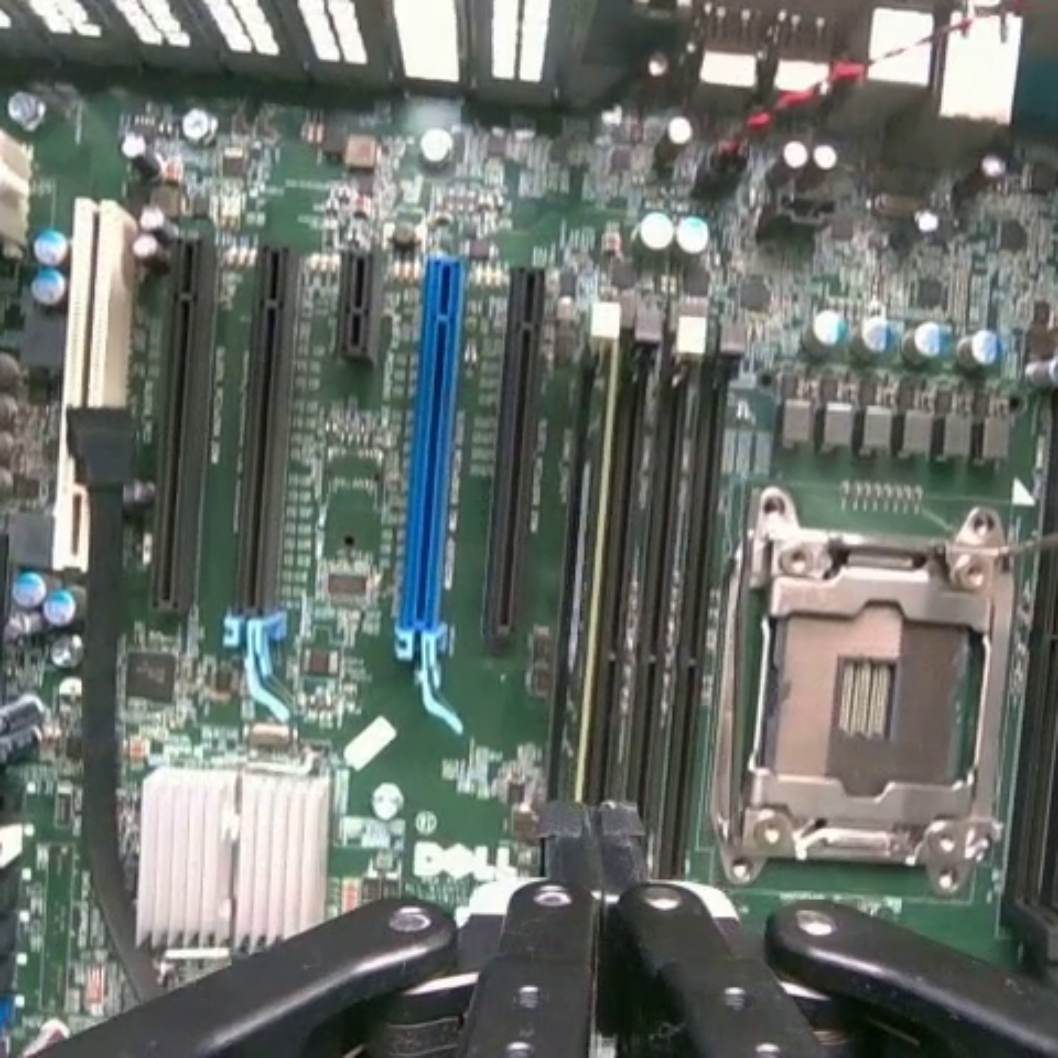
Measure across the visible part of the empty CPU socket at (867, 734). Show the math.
Real size ≈ 8.3 cm
Edge pixels: (854, 859), (888, 539)
Size in the image = √((888 − 854)² + (859 − 539)²) = 322 px
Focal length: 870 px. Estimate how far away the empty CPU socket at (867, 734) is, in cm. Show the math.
Depth = focal length × real size / size in the image = 870 × 8.3 / 322 = 22.4 cm
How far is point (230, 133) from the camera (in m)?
0.215
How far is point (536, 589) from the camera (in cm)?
22.2
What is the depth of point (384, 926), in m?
0.098
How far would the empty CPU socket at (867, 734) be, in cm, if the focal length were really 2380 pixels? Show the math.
Depth = focal length × real size / size in the image = 2380 × 8.3 / 322 = 61.3 cm
